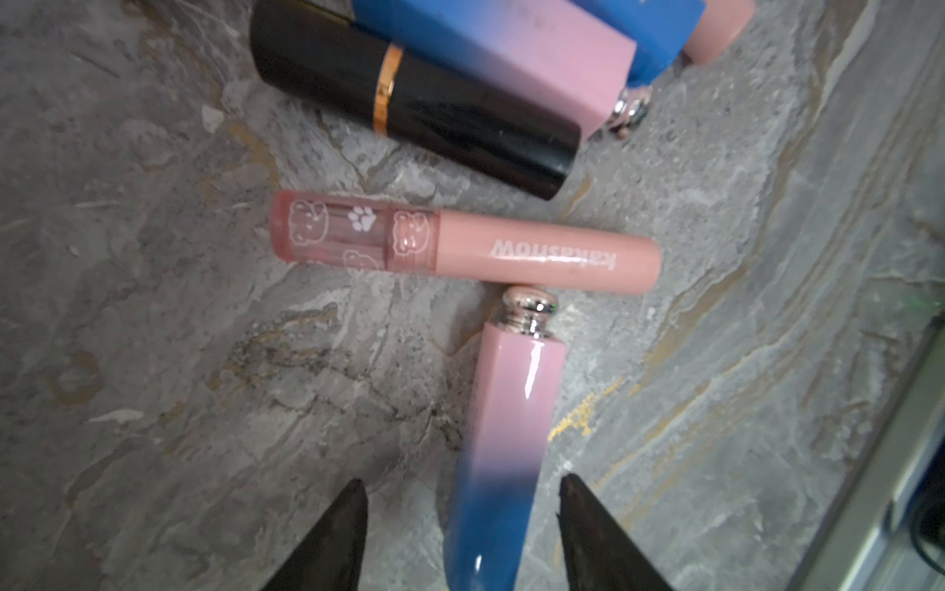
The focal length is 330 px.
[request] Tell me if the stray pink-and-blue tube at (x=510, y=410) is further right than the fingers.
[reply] yes
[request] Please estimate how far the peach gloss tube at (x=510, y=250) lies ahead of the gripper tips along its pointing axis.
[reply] Still 21 mm.
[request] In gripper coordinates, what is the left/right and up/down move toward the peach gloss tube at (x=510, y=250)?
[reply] Move 12 mm right and 60 mm up.
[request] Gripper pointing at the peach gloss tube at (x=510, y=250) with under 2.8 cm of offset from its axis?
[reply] no
